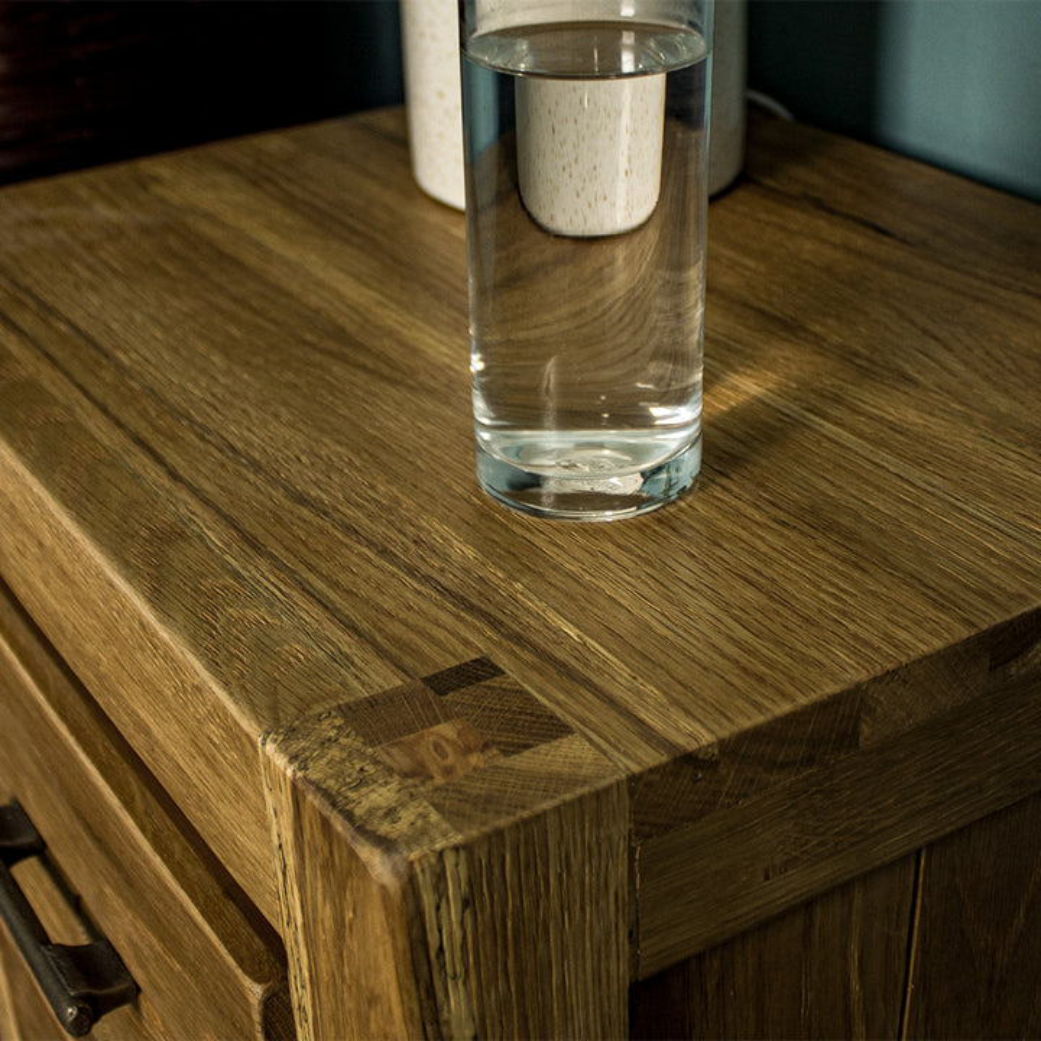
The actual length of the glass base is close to 6.2cm.
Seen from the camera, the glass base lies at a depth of 63.4cm.
